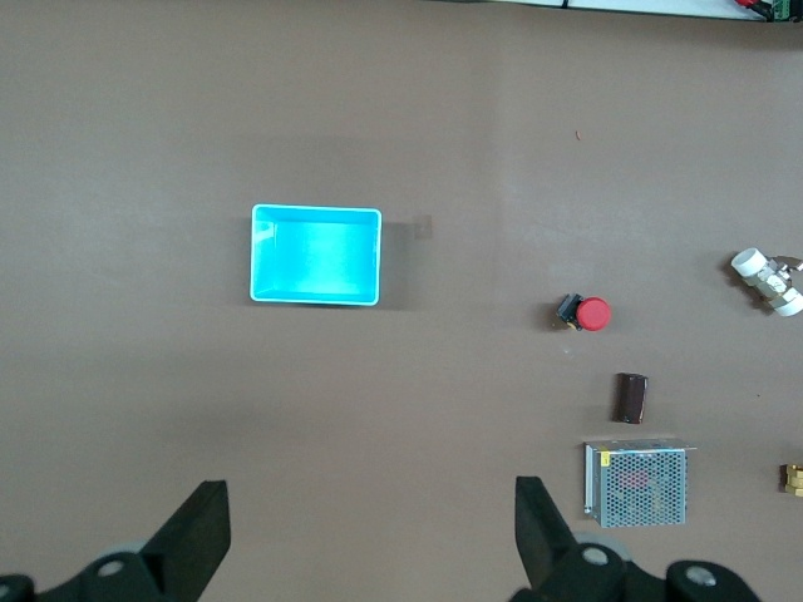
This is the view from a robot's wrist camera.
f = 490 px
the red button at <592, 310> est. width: 1.5 in
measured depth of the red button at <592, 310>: 21.7 in
